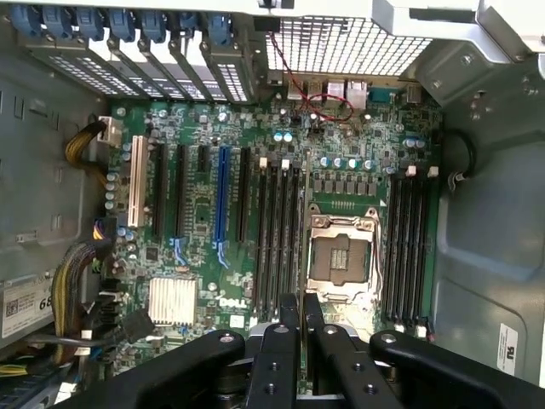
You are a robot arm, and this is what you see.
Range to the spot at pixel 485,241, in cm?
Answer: 24.3
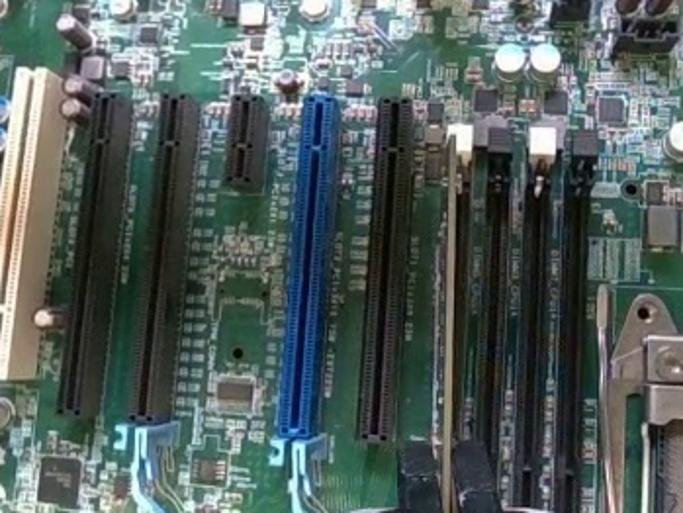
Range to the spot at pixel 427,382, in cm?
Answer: 20.1
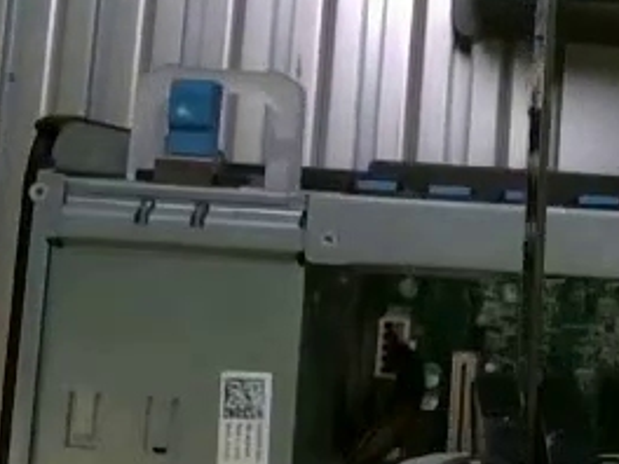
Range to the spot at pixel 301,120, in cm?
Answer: 27.3
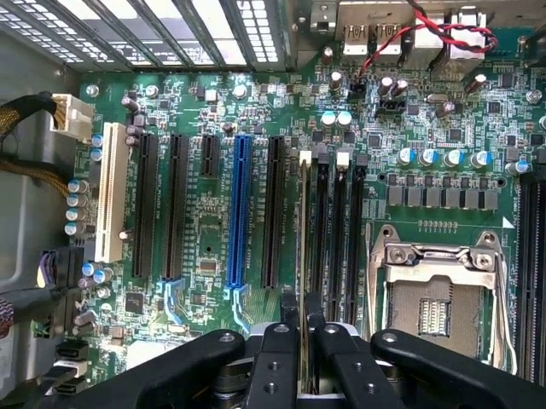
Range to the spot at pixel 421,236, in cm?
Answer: 19.4
